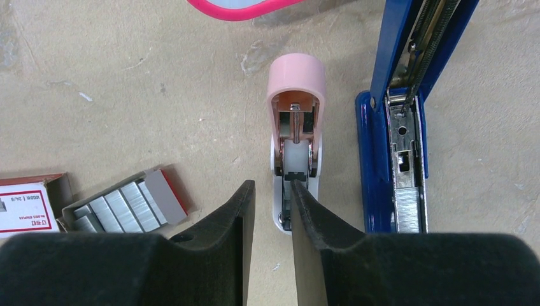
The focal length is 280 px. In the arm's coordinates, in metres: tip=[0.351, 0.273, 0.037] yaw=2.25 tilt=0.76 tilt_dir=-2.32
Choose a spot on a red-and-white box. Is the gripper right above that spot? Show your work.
Red-and-white box: at (34, 196)
Spot straight below the gripper: (274, 181)
Offset right in the image ≈ -0.154 m
Offset up in the image ≈ -0.013 m
Image right, in the arm's axes = (cos(yaw), sin(yaw)) = (cos(2.25), sin(2.25)) = (-0.628, 0.778)
Image up, in the arm's axes = (-sin(yaw), cos(yaw)) = (-0.778, -0.628)
Move = offset right * image right + offset up * image up = -0.154 * (-0.628, 0.778) + (-0.013) * (-0.778, -0.628) = (0.107, -0.112) m
Target = tip + move = (0.351, 0.273) + (0.107, -0.112) = (0.458, 0.161) m
Length of the move = sqrt(0.107^2 + (-0.112)^2) = 0.155 m
Lined up (within 0.02 m)? 0.155 >= 0.02, so no
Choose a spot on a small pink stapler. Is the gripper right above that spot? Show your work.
Small pink stapler: at (297, 81)
Spot straight below the gripper: (274, 181)
Offset right in the image ≈ 0.016 m
Offset up in the image ≈ 0.049 m
Image right, in the arm's axes = (cos(yaw), sin(yaw)) = (cos(2.25), sin(2.25)) = (-0.628, 0.778)
Image up, in the arm's axes = (-sin(yaw), cos(yaw)) = (-0.778, -0.628)
Move = offset right * image right + offset up * image up = 0.016 * (-0.628, 0.778) + 0.049 * (-0.778, -0.628) = (-0.048, -0.018) m
Target = tip + move = (0.351, 0.273) + (-0.048, -0.018) = (0.303, 0.255) m
Length of the move = sqrt((-0.048)^2 + (-0.018)^2) = 0.051 m
Lined up (within 0.02 m)? 0.051 >= 0.02, so no
